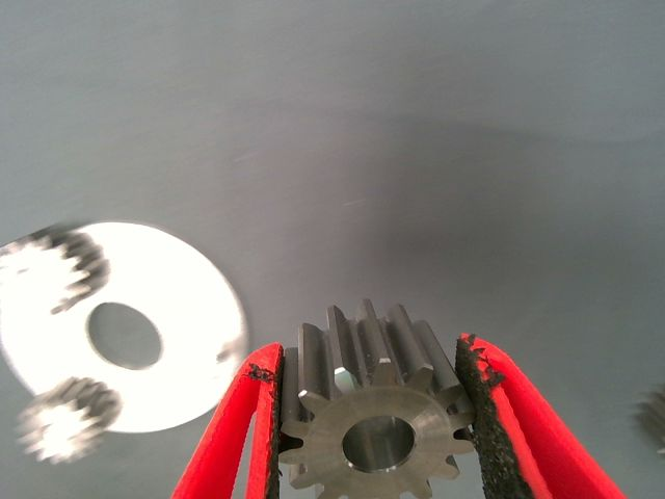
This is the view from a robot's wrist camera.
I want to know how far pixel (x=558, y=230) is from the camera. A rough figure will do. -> Approx. 23 centimeters
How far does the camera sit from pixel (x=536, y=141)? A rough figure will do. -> Approx. 21 centimeters
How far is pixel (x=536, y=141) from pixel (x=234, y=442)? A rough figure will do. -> Approx. 21 centimeters
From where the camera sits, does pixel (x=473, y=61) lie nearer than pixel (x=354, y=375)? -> No
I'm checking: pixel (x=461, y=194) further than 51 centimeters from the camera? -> No
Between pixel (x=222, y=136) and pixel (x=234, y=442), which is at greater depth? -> Pixel (x=222, y=136)
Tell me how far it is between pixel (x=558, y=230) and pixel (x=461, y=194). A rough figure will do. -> Approx. 6 centimeters
